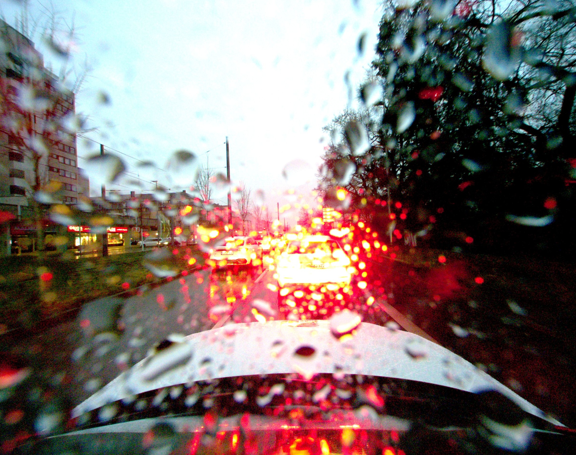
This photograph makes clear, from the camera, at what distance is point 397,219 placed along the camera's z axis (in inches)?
564

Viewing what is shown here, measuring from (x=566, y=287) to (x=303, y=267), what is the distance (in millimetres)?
4648

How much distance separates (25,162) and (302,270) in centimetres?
670

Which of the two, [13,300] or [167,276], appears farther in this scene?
[167,276]

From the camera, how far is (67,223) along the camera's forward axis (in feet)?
126

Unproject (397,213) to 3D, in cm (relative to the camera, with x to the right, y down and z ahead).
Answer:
(684, -82, 1419)

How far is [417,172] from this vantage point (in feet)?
30.2

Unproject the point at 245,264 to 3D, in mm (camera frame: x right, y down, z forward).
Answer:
(-1793, 1560, 9898)

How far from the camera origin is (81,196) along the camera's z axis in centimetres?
6398

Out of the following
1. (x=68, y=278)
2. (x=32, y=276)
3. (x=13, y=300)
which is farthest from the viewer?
(x=32, y=276)

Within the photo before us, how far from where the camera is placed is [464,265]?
20.5ft

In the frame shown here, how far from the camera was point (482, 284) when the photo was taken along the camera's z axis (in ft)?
18.4

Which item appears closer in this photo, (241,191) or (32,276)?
(32,276)

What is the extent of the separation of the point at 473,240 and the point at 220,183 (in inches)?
541

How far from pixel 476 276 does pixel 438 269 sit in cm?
164

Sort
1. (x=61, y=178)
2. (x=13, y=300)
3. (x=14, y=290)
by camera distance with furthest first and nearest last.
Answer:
(x=61, y=178), (x=14, y=290), (x=13, y=300)

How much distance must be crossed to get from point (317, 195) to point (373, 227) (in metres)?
13.1

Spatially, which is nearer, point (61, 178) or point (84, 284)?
point (84, 284)

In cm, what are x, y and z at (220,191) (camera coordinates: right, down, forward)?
(-454, -239, 1590)

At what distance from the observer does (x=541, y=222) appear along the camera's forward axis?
21.1 ft

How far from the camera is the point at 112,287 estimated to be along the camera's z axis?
6623mm

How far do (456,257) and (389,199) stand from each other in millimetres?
8915

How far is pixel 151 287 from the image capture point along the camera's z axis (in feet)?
22.8
